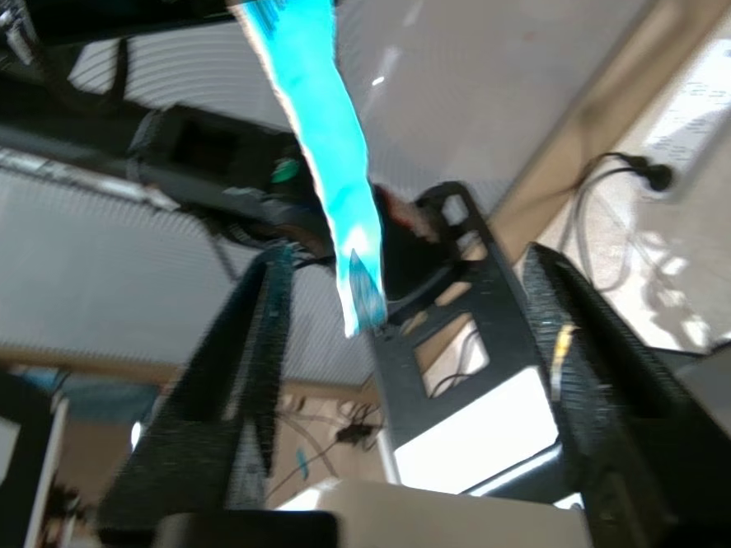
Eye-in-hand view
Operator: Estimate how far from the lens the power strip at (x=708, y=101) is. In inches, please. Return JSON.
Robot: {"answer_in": 30.6}
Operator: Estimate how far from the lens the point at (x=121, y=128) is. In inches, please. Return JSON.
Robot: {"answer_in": 14.3}
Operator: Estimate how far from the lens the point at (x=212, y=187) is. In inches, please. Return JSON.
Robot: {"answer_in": 14.4}
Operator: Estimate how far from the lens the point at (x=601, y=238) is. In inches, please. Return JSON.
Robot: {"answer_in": 37.3}
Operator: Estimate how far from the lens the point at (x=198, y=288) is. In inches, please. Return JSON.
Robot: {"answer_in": 40.4}
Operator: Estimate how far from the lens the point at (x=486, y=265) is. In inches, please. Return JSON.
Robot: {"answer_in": 17.4}
